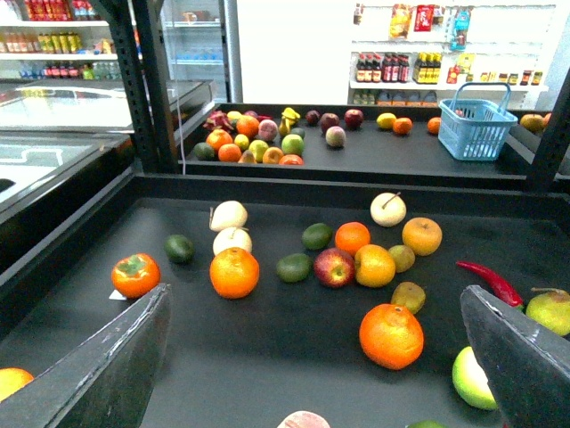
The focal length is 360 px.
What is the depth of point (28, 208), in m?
0.777
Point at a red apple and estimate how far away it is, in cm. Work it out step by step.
Pixel: (333, 267)
Edge pixels: (325, 250), (343, 286)
Span in the image = √((343 - 325)² + (286 - 250)²) = 40 px
Real span ≈ 8.1 cm
Depth = focal length · real span / span in the image = 360 · 8.1 / 40 = 72.9 cm
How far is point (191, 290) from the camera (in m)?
0.737
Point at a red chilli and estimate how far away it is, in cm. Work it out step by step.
Pixel: (503, 290)
Edge pixels: (467, 261), (523, 305)
Span in the image = √((523 - 467)² + (305 - 261)²) = 71 px
Real span ≈ 14.2 cm
Depth = focal length · real span / span in the image = 360 · 14.2 / 71 = 72.0 cm
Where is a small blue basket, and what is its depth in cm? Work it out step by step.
Pixel: (476, 135)
Edge pixels: (441, 120), (517, 122)
Span in the image = √((517 - 441)² + (122 - 120)²) = 76 px
Real span ≈ 27.5 cm
Depth = focal length · real span / span in the image = 360 · 27.5 / 76 = 130.3 cm
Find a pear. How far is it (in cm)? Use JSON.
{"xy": [547, 308], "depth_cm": 59.7}
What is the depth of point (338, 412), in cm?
51.0
